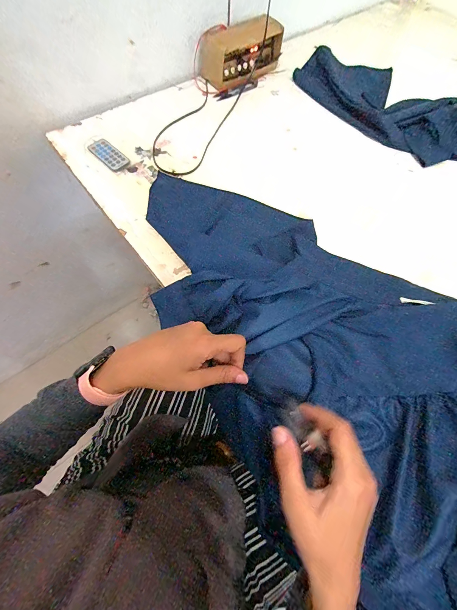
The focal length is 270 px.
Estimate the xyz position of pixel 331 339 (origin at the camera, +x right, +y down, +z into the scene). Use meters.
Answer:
(0.142, 0.048, 0.371)

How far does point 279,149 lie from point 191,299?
0.395 m

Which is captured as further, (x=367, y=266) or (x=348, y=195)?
(x=348, y=195)

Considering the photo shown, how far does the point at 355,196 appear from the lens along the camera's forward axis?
51.1 cm

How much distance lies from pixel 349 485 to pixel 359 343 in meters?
0.202

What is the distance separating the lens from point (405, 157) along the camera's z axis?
0.564 meters

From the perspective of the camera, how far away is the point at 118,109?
558mm

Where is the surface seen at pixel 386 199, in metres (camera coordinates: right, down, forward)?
(0.302, -0.201, 0.514)

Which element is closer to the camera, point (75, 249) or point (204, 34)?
point (204, 34)

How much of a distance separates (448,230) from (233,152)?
434 mm

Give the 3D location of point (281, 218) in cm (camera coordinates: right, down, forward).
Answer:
(9.4, -15.3, 47.9)

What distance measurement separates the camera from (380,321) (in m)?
0.388

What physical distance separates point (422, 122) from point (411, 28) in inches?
18.96

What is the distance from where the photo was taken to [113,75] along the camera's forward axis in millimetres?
553

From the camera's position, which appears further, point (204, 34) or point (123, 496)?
point (204, 34)

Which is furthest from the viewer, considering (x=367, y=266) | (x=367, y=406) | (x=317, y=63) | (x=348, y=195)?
(x=317, y=63)

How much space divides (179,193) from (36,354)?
909 mm

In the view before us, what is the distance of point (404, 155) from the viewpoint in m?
0.566

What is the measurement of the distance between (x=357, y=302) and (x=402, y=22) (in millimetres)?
977

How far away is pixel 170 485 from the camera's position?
393 millimetres

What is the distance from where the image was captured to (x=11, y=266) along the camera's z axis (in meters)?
0.723

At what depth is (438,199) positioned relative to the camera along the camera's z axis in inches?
20.46

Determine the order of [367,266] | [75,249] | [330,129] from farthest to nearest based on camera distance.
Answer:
[75,249], [330,129], [367,266]
